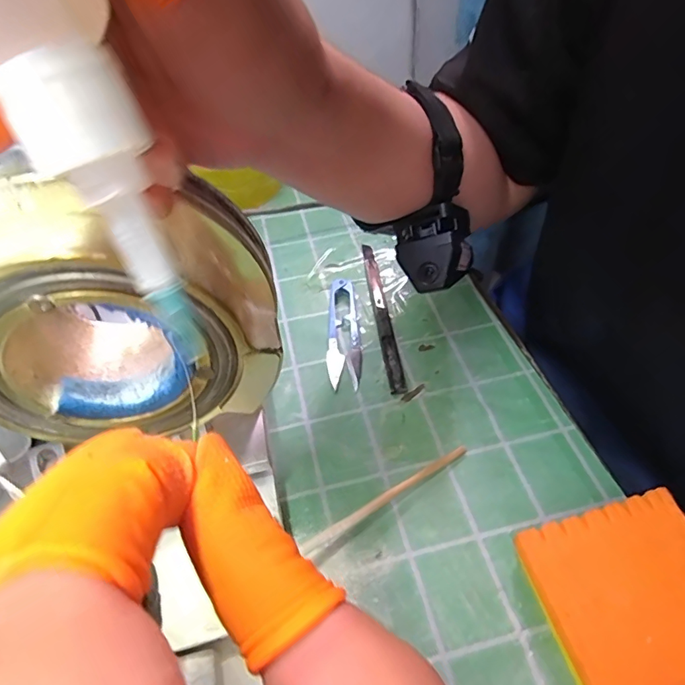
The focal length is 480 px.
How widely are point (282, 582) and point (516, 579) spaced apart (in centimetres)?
19.5

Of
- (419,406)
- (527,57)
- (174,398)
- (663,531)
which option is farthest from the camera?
(419,406)

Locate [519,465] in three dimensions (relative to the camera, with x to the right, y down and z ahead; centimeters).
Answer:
(10.6, 7.3, 28.7)

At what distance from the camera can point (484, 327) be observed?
1.178 feet

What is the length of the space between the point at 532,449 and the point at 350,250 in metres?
0.228

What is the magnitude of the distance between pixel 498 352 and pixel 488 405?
0.161 ft

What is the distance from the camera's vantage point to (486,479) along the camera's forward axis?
28.3 centimetres

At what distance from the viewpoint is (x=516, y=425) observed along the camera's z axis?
0.303 metres

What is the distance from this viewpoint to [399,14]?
1.908 ft

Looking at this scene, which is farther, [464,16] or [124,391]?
[464,16]

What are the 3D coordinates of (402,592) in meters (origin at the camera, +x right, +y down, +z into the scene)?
(0.031, 0.128, 0.245)

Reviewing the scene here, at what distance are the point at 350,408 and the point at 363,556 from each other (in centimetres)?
9.4

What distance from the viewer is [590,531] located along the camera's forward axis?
232 millimetres

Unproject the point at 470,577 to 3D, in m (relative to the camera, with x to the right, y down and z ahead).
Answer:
(0.066, 0.121, 0.246)

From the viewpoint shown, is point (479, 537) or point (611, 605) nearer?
point (611, 605)

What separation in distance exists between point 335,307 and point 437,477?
158 mm

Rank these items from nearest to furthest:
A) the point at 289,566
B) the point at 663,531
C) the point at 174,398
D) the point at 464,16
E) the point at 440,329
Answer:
the point at 289,566 → the point at 174,398 → the point at 663,531 → the point at 440,329 → the point at 464,16

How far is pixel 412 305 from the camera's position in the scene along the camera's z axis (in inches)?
14.92

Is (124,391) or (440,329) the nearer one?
(124,391)

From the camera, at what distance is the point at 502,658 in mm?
223

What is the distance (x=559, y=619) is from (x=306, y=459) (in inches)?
6.10

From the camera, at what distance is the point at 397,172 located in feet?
0.782

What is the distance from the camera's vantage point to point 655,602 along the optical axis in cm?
20.4
